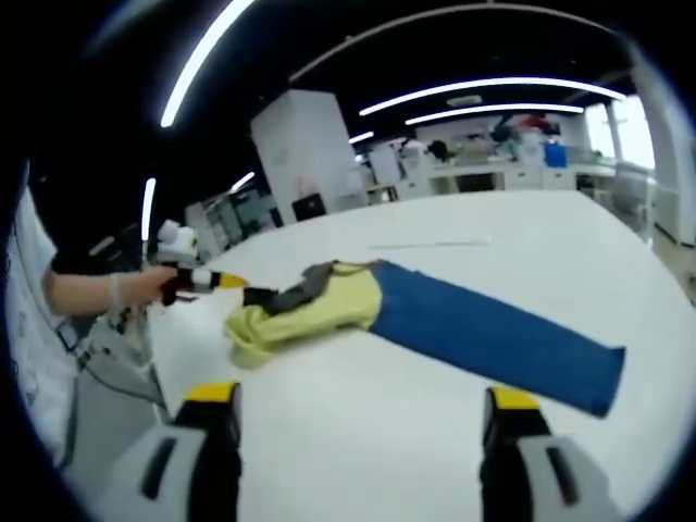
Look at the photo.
The spot at (335, 280) is at a depth of 18.2 inches.
The spot at (427, 274) sits 14.9 inches from the camera.
Measured from the camera, the spot at (228, 230) is 213.5 inches away.
The spot at (548, 309) lies at roughly 8.2 inches from the camera.
From where the picture was taken, the spot at (488, 291) is about 11.2 inches away.
Seen from the camera, the spot at (191, 124) lies at a depth of 85.1 inches.
